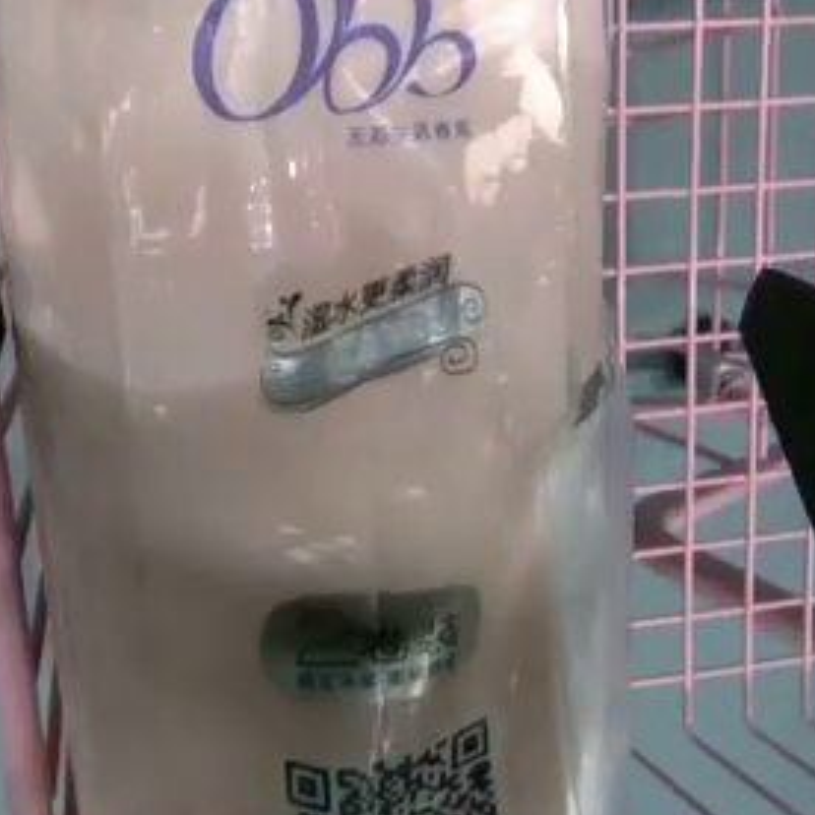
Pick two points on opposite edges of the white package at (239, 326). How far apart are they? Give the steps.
True size ≈ 7.7 cm
Endpoints: (20, 332), (604, 317)
Size in the image = √((604 − 20)² + (332 − 317)²) = 584 px
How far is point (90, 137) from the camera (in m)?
0.119
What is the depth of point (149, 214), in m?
0.118
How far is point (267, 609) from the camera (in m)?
0.124
